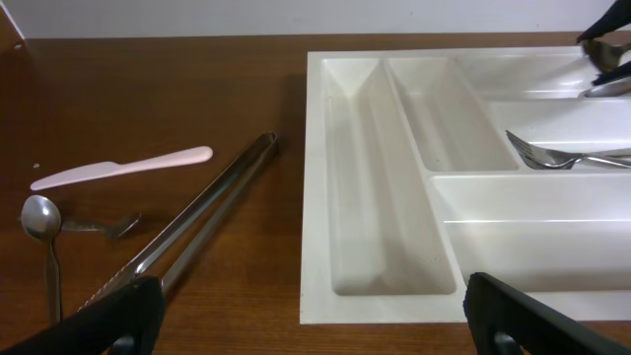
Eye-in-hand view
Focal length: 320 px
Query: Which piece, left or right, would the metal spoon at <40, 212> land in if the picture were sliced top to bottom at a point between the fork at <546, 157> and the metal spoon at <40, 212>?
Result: left
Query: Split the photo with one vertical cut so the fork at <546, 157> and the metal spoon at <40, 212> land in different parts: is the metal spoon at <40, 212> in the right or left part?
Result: left
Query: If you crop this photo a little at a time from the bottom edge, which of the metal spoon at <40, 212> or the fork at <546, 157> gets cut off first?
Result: the metal spoon
